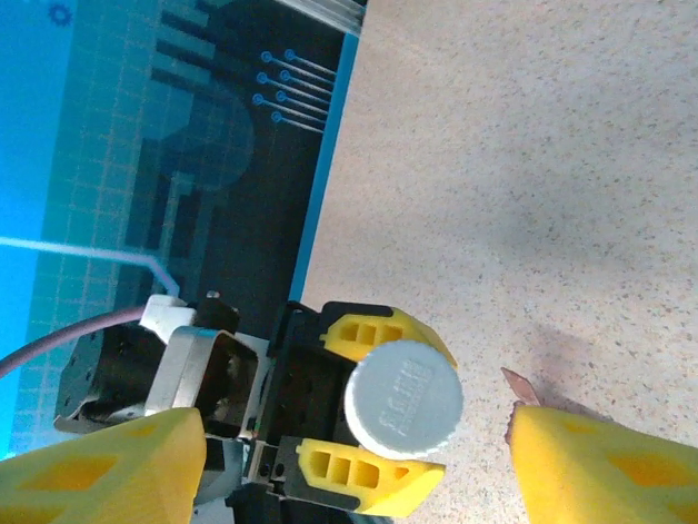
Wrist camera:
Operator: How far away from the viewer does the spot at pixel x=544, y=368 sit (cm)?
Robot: 36.2cm
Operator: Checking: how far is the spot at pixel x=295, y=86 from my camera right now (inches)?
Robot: 31.0in
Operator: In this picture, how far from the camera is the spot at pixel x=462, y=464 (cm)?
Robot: 41.7cm
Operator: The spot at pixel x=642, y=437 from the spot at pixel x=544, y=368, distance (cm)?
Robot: 31.6cm
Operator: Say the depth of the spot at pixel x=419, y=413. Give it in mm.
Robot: 150mm
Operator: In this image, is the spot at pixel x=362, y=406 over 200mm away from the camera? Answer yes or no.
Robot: no
